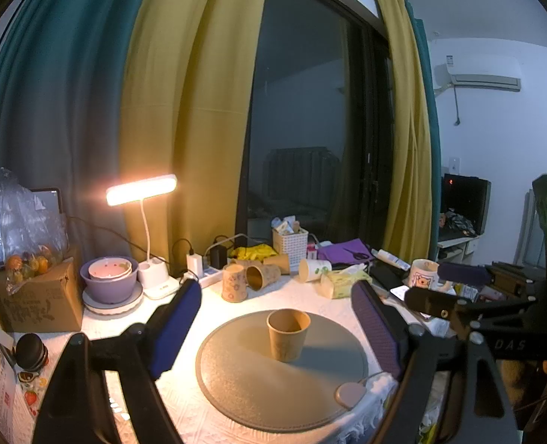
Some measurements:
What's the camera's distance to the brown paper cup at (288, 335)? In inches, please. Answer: 12.9
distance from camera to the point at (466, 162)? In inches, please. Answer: 66.7
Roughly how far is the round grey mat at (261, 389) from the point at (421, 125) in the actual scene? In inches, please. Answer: 60.1
